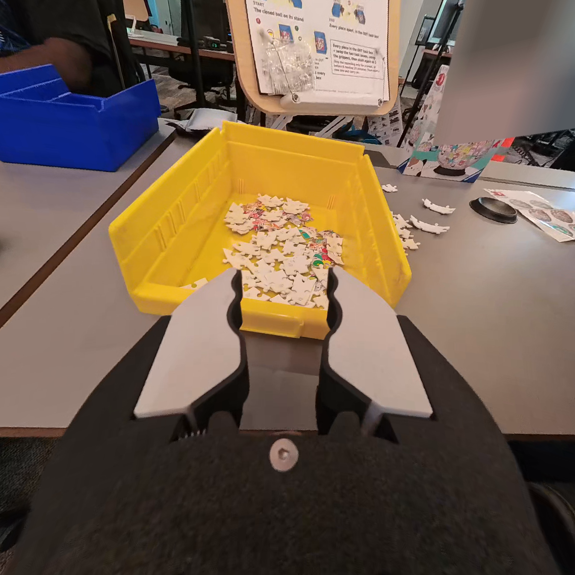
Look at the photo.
[request] Looking at this photo, is the yellow bin located at [174, 236] farther from the camera than the surface at [188, 368]?
[reply] yes
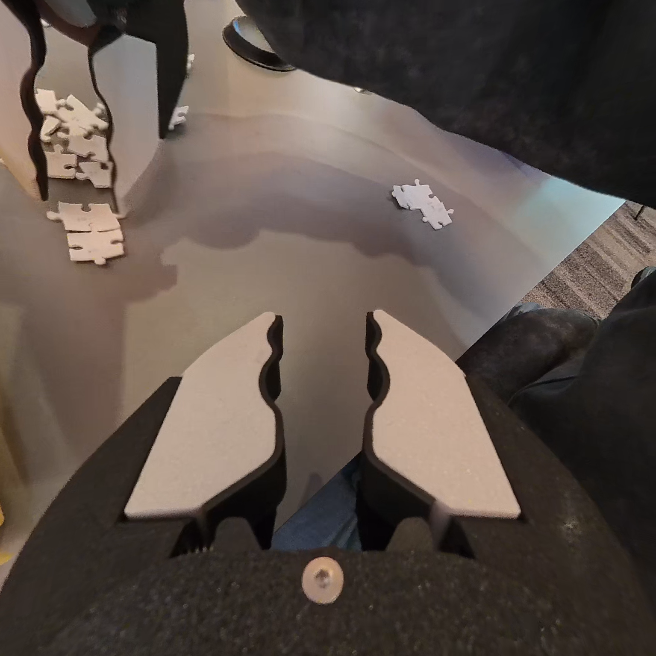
[request] Looking at this photo, is the surface at [572, 145] farther from the camera than the round black-rimmed table port located at [251, 42]?
[reply] no
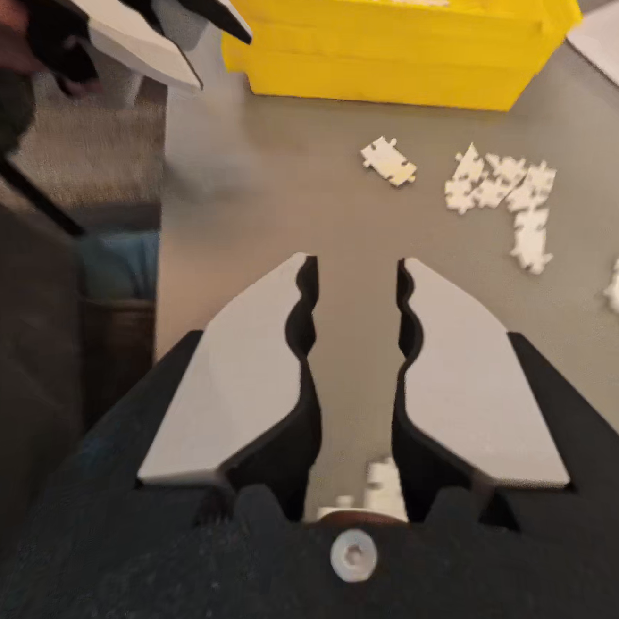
[request] Looking at this photo, is the surface at [215, 323] farther from the camera than the yellow bin located at [386, 70]?
[reply] no
